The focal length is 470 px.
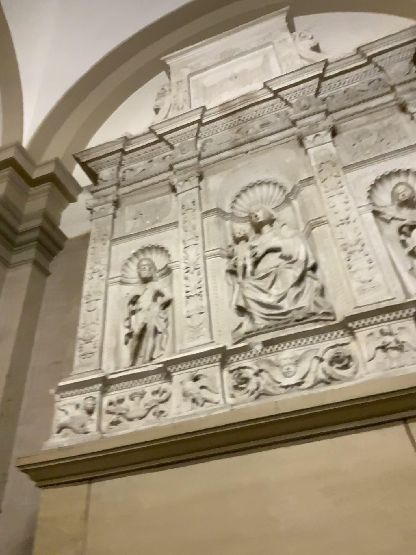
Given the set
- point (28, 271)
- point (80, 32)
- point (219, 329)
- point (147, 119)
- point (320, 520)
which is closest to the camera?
point (320, 520)

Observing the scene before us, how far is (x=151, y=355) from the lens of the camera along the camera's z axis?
2.22m

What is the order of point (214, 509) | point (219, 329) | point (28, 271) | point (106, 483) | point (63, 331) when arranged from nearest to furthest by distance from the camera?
point (214, 509)
point (106, 483)
point (219, 329)
point (63, 331)
point (28, 271)

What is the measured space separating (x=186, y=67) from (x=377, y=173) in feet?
6.12

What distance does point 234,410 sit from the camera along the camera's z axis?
5.63 ft

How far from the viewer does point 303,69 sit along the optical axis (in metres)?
2.96

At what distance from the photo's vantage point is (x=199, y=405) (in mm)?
1880

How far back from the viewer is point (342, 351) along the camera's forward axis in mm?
1821

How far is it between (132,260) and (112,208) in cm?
48

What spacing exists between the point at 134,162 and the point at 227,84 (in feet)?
2.88

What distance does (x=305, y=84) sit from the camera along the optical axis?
2.91m

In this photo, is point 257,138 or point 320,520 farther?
point 257,138

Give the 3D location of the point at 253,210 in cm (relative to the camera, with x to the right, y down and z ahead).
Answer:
(24, -36, 254)

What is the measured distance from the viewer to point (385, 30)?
3264 mm

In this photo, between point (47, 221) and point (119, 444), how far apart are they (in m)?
1.85

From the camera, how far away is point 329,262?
6.98 feet

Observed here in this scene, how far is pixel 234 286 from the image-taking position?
2230 mm

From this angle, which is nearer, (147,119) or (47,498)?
(47,498)

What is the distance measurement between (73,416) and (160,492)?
1.81 feet

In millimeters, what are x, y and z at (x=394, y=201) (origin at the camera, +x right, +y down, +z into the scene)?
(897, -360, 2254)

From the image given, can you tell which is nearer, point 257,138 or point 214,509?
point 214,509

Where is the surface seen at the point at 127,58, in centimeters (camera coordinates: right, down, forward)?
(-70, -188, 402)

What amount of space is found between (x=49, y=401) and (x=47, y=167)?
1715mm
